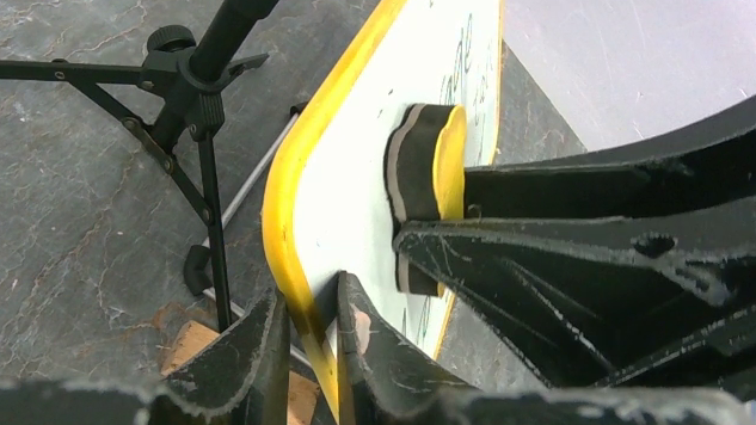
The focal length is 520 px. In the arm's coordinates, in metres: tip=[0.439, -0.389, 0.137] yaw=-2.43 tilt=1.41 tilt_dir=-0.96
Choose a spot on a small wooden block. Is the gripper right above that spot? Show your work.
Small wooden block: pixel (302, 405)
Going straight down, the gripper lands at: (313, 286)
Error right in the picture: about 0.056 m (measured in the arm's xy plane; from this camera angle, the point appears left of the landing spot)
Error up in the picture: about -0.013 m
Picture right, in the arm's axes = (cos(yaw), sin(yaw)) = (cos(-2.43), sin(-2.43)) = (-0.757, -0.653)
Picture up, in the arm's axes = (-sin(yaw), cos(yaw)) = (0.653, -0.757)
Move = error right * picture right + error up * picture up = 0.056 * (-0.757, -0.653) + (-0.013) * (0.653, -0.757) = (-0.051, -0.027) m
New position = tip + move = (0.439, -0.389) + (-0.051, -0.027) = (0.388, -0.416) m
Length of the move = sqrt((-0.051)^2 + (-0.027)^2) = 0.058 m
Lined up (within 0.02 m)? 0.058 >= 0.02, so no
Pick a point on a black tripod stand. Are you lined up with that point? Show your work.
Black tripod stand: pixel (186, 72)
Going straight down, the gripper lands at: (313, 286)
Error right in the picture: about -0.036 m
Error up in the picture: about 0.104 m
Picture right, in the arm's axes = (cos(yaw), sin(yaw)) = (cos(-2.43), sin(-2.43)) = (-0.757, -0.653)
Picture up, in the arm's axes = (-sin(yaw), cos(yaw)) = (0.653, -0.757)
Move = error right * picture right + error up * picture up = -0.036 * (-0.757, -0.653) + 0.104 * (0.653, -0.757) = (0.095, -0.055) m
New position = tip + move = (0.439, -0.389) + (0.095, -0.055) = (0.534, -0.444) m
Length of the move = sqrt(0.095^2 + (-0.055)^2) = 0.110 m
Lined up (within 0.02 m)? 0.110 >= 0.02, so no
